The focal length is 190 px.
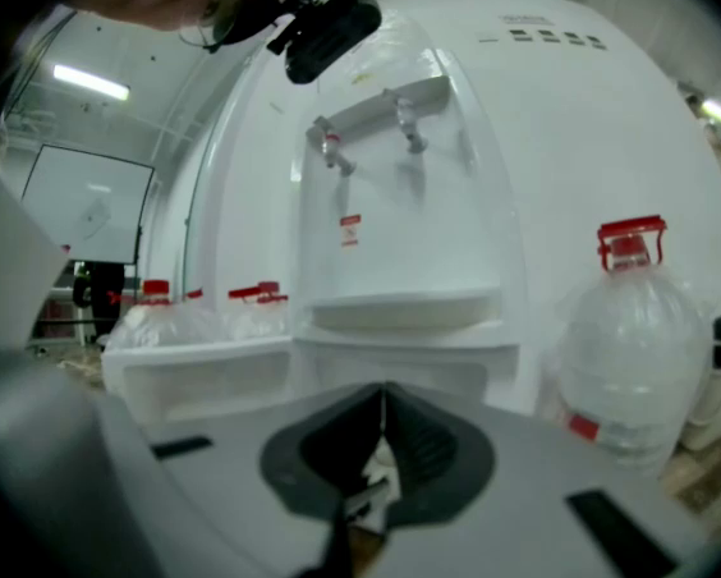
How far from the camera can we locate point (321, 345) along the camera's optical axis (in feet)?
0.955

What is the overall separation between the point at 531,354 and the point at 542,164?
17.52 inches

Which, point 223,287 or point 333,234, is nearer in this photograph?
point 333,234

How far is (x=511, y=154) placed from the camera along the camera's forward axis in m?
0.326

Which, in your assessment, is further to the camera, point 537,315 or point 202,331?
point 202,331

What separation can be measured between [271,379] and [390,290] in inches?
9.16

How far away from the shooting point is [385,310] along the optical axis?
0.172 meters

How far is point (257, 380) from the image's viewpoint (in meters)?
0.270

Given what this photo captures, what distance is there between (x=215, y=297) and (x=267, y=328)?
0.818 ft

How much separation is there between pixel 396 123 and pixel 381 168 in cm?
7.9

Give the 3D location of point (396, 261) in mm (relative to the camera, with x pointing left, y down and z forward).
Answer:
(-43, -33, 226)

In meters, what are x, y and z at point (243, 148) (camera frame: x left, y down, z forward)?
(0.465, -0.539, 0.605)

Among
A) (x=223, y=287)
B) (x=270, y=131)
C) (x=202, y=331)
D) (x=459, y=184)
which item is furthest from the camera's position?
(x=270, y=131)

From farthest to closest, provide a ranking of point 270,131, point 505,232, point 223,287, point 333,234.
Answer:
point 270,131 > point 223,287 > point 333,234 > point 505,232

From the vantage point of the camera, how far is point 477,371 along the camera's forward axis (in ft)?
0.651

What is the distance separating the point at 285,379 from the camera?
0.283m

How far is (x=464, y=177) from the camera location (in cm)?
18.4

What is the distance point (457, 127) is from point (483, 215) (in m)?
0.131

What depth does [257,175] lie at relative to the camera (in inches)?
25.98

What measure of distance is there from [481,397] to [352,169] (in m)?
0.357

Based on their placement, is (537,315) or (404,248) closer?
(404,248)

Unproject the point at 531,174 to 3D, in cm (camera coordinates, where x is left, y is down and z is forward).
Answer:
(-38.6, -27.0, 30.8)

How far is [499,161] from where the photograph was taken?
145 mm
